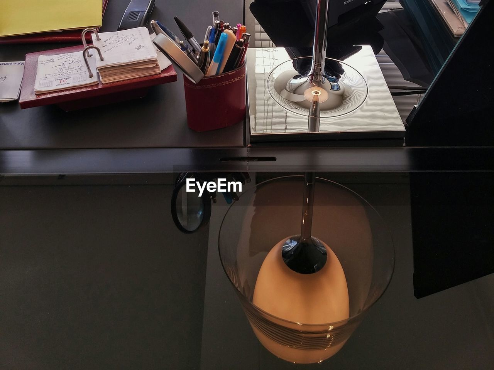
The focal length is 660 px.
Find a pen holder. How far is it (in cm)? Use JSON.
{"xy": [216, 100], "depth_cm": 91.8}
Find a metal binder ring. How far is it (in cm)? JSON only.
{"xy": [86, 57], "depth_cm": 98.4}
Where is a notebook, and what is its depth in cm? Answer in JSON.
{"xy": [126, 55], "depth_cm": 96.9}
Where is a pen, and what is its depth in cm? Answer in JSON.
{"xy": [217, 56], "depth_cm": 87.6}
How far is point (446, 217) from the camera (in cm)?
96.5
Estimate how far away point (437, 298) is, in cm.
87.0
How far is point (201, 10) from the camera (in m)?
1.195
